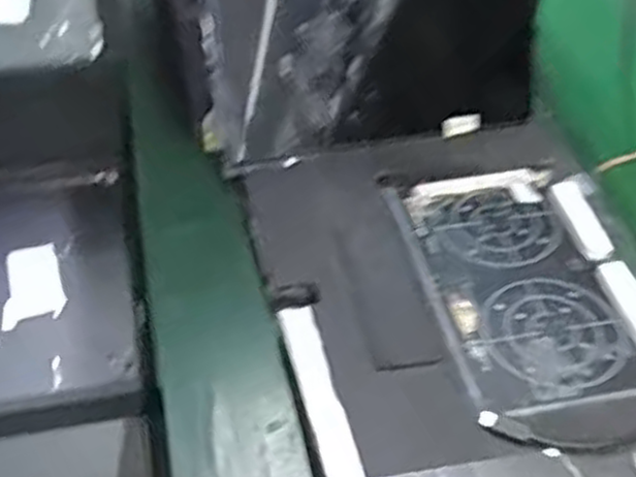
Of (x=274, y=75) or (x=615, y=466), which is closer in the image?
(x=615, y=466)

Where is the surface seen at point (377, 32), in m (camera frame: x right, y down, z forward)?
(0.046, -0.163, 0.687)

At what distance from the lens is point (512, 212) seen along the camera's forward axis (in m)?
0.627

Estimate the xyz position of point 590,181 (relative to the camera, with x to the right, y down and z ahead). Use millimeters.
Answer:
(207, -40, 649)

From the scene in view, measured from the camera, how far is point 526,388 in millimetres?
513

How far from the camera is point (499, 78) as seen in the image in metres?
0.702

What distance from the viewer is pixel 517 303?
0.565 meters

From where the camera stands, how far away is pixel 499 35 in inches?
27.51

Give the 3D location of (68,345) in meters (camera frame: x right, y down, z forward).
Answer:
(-0.213, 0.091, 0.660)

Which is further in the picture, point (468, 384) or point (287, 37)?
point (287, 37)

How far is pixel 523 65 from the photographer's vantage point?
2.303 feet

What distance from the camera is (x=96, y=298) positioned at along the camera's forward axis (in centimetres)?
69.6

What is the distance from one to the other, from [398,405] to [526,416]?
0.078m

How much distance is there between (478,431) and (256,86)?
1.097 feet

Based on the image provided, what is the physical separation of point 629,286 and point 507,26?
247mm

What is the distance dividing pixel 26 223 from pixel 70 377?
0.652 feet

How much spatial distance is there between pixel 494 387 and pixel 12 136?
22.61 inches

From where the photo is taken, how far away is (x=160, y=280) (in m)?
0.600

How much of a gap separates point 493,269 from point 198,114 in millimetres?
282

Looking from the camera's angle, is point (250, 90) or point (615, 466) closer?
point (615, 466)

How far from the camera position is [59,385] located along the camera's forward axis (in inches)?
24.77
